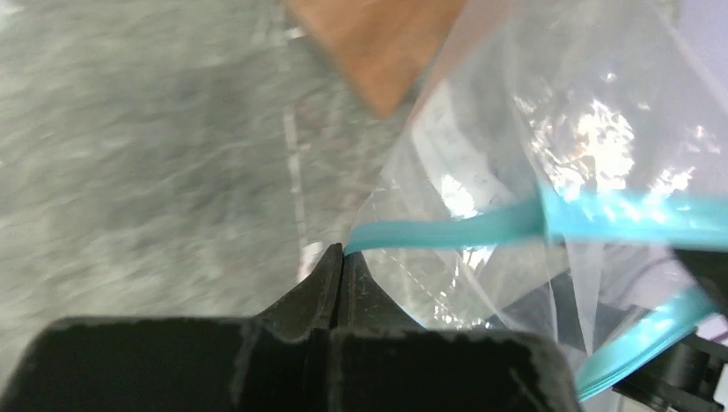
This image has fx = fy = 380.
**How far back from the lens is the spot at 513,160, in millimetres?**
About 347 mm.

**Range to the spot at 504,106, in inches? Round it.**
About 13 in.

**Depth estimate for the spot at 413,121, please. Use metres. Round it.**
About 0.27 m.

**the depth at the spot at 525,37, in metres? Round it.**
About 0.32 m.

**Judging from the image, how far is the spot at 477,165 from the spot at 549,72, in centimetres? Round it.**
About 12 cm.

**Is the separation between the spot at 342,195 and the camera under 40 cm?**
Yes.

